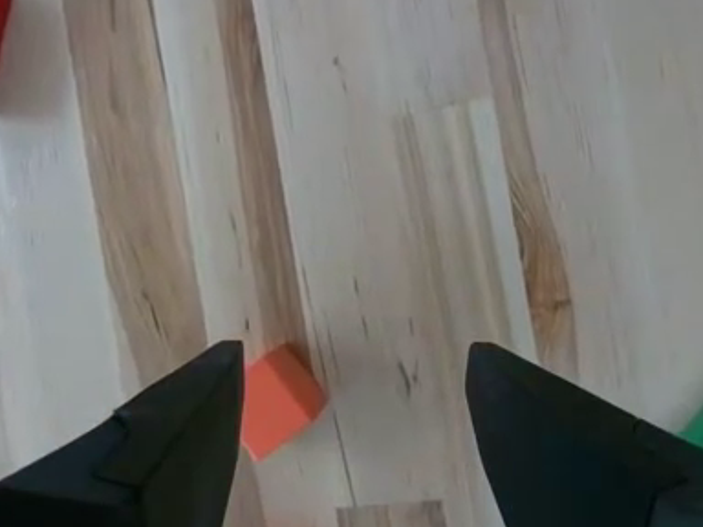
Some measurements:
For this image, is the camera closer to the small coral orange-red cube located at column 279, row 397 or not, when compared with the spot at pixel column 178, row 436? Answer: No.
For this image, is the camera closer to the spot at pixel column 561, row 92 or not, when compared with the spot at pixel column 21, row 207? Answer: Yes.
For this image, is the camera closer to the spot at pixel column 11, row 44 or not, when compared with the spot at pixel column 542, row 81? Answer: No.
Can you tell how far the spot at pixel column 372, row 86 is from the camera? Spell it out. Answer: Two hundred thirty-four millimetres.
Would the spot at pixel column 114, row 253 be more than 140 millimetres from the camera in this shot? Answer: Yes.
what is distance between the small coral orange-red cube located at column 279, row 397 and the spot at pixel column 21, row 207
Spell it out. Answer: One hundred fifty-one millimetres.
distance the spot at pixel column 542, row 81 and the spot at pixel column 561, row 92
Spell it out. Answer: Eight millimetres.
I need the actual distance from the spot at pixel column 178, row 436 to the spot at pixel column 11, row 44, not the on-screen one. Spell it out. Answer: Two hundred sixty-two millimetres.
